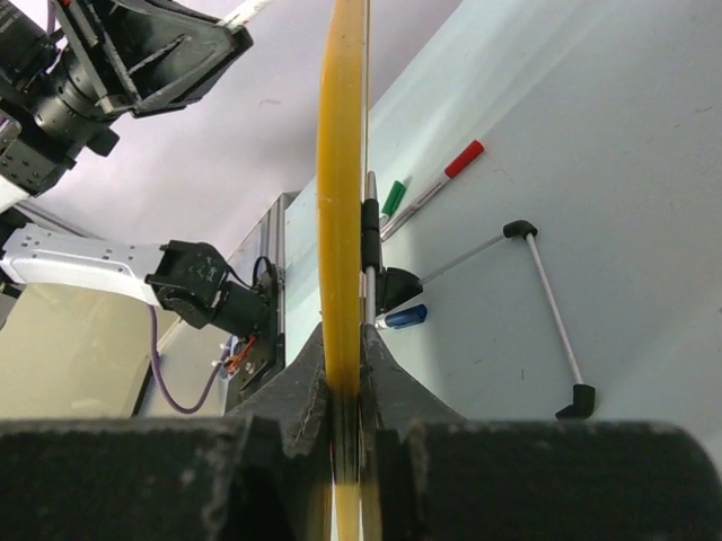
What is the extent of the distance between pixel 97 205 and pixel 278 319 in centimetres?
47.9

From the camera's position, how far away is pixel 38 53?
13.99 inches

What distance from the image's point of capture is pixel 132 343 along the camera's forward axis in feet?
3.789

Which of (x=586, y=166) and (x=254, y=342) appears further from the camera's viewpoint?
(x=254, y=342)

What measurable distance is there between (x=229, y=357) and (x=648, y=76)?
1.826 ft

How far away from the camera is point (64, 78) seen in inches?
13.76

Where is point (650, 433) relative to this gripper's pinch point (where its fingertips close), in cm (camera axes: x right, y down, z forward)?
(2.6, -0.6, -11.4)

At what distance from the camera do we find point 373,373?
9.6cm

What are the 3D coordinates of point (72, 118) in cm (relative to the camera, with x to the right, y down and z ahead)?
(-23.1, -12.1, 37.8)

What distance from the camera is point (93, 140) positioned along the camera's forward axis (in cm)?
41.6

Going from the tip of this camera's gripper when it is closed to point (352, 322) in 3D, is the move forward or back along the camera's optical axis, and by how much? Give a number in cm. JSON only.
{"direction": "back", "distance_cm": 6.1}

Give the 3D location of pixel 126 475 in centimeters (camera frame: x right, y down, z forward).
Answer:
(-1.6, 1.4, 3.2)

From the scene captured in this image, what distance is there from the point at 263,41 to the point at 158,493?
790 millimetres

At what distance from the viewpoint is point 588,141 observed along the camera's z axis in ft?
1.150

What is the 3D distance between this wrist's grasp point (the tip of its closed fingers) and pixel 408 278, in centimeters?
26.8

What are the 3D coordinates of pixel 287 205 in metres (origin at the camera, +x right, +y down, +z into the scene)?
(-0.130, -0.113, 0.843)

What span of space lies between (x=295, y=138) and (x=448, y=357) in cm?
57.6

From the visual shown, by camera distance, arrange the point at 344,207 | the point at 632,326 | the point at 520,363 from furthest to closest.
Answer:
the point at 520,363
the point at 632,326
the point at 344,207

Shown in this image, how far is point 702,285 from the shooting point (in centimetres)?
24.1

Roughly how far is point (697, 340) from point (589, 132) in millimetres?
181

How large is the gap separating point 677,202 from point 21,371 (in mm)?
1335

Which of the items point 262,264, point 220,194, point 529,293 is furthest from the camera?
point 220,194

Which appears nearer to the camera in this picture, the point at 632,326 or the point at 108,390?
the point at 632,326

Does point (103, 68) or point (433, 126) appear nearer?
point (103, 68)

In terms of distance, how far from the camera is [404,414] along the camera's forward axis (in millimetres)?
77

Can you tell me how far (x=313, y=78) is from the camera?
2.500ft

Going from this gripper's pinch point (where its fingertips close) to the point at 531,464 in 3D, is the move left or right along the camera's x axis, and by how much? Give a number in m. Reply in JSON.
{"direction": "right", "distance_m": 0.016}
